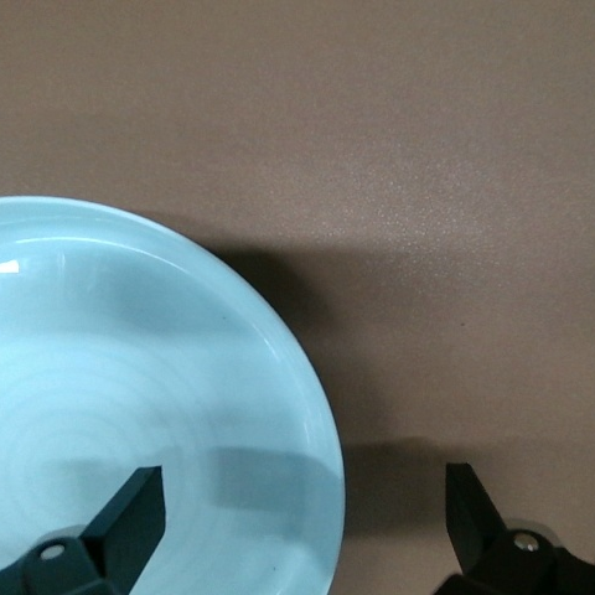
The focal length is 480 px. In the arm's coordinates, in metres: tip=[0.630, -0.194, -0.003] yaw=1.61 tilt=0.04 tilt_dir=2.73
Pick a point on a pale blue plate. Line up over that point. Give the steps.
Pale blue plate: at (105, 350)
Where the gripper would land: (305, 474)
Error right in the picture ≈ -0.066 m
Error up in the picture ≈ 0.044 m
Picture right, in the arm's axes = (cos(yaw), sin(yaw)) = (cos(1.61), sin(1.61)) = (-0.039, 0.999)
Picture up, in the arm's axes = (-sin(yaw), cos(yaw)) = (-0.999, -0.039)
Move = error right × picture right + error up × picture up = -0.066 × (-0.039, 0.999) + 0.044 × (-0.999, -0.039) = (-0.041, -0.068) m
Goal = tip + move = (0.630, -0.194) + (-0.041, -0.068) = (0.589, -0.262) m
Distance to move = √((-0.041)² + (-0.068)²) = 0.079 m
Already lined up (within 0.02 m)? 0.079 ≥ 0.02, so no
